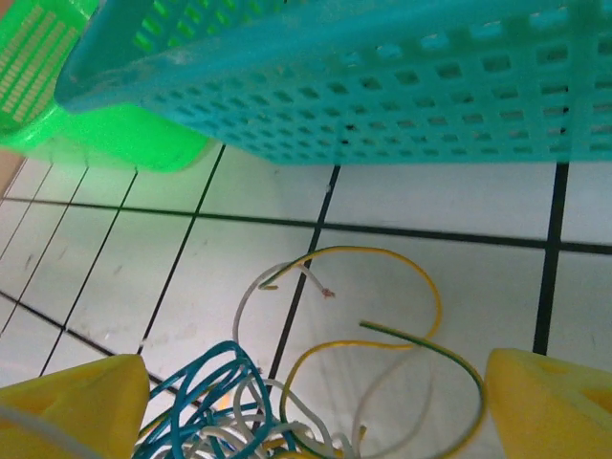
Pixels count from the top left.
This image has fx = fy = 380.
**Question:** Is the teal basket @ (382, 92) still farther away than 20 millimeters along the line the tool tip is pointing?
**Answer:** Yes.

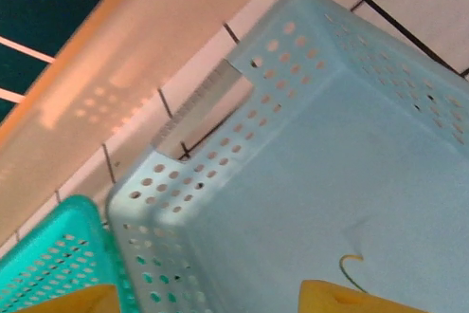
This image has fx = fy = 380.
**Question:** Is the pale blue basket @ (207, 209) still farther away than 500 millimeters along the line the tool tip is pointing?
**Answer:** No.

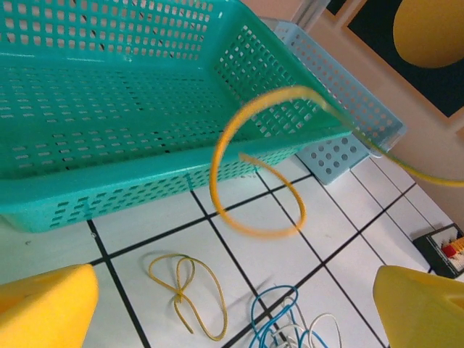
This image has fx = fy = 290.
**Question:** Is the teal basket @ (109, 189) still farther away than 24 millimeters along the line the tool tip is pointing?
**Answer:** Yes.

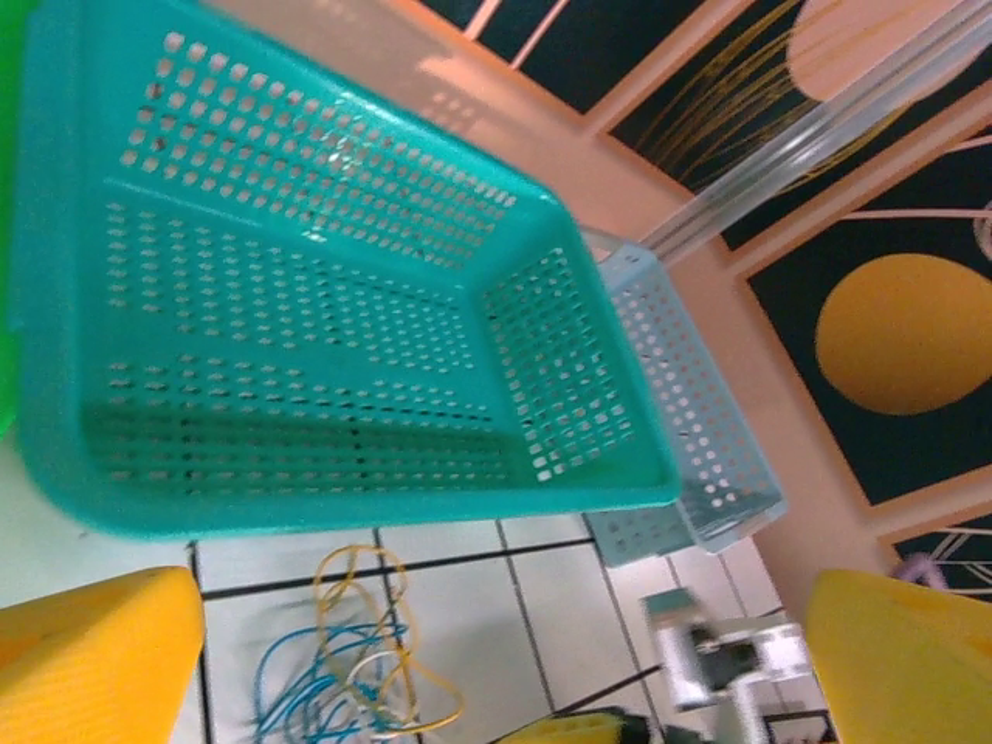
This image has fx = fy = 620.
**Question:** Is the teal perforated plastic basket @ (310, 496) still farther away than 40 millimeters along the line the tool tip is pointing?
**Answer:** Yes.

